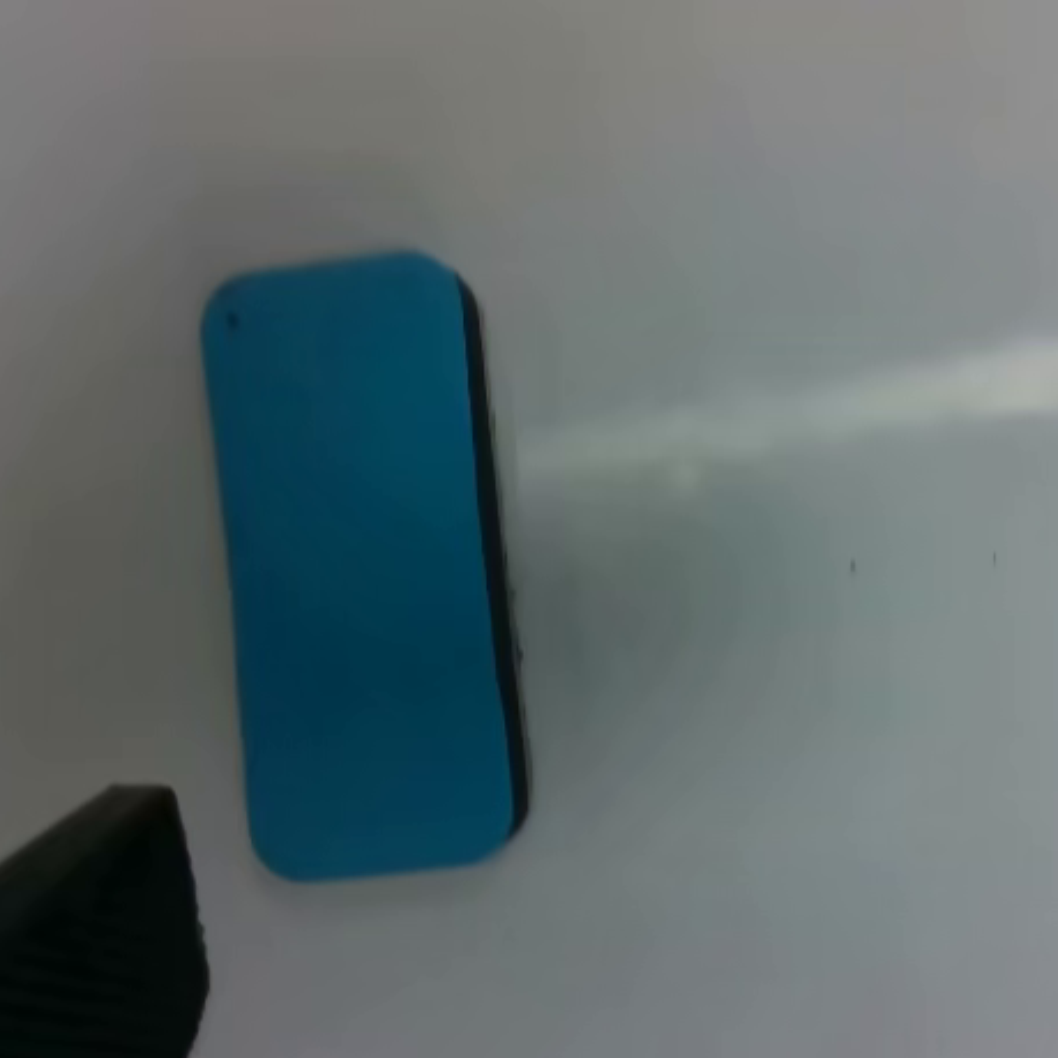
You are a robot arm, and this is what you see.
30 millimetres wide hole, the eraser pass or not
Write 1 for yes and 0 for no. 0
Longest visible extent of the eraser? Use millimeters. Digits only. 113
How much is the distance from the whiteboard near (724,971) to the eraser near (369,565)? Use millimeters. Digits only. 98
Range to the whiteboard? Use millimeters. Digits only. 251
